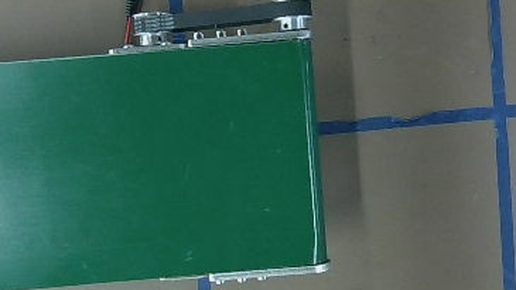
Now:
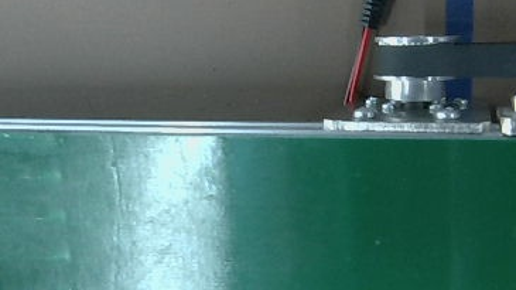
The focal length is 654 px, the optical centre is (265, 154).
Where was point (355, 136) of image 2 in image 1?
[124, 54]
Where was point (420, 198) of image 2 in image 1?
[157, 81]
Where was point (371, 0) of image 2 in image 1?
[129, 1]
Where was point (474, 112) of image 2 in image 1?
[177, 41]
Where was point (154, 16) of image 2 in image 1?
[6, 17]
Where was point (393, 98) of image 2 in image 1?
[143, 43]
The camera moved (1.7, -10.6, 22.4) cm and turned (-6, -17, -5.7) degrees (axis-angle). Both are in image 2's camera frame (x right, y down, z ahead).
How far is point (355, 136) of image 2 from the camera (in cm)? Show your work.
In image 1: (124, 54)
Lens distortion: small
Without the rotation = (124, 54) rotated by (6, 17, 5.7) degrees = (333, -20)
Parallax in y = -20 - 136 = -156 px
Pixels from centre = -20 - 154 = -174 px
Depth = (focal length * move down - pixels from centre * move ahead) / parallax = (654 * (-10.6) - (-174) * 22.4) / (-156) = (-6932.4 - (-3897.6)) / (-156) = -3034.8 / (-156) = 19.5 cm
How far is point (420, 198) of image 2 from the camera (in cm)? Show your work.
In image 1: (157, 81)
Lens distortion: small
Without the rotation = (157, 81) rotated by (6, 17, 5.7) degrees = (364, 10)
Parallax in y = 10 - 198 = -188 px
Pixels from centre = 10 - 154 = -144 px
Depth = (focal length * move down - pixels from centre * move ahead) / parallax = (654 * (-10.6) - (-144) * 22.4) / (-188) = (-6932.4 - (-3225.6)) / (-188) = -3706.8 / (-188) = 19.7 cm
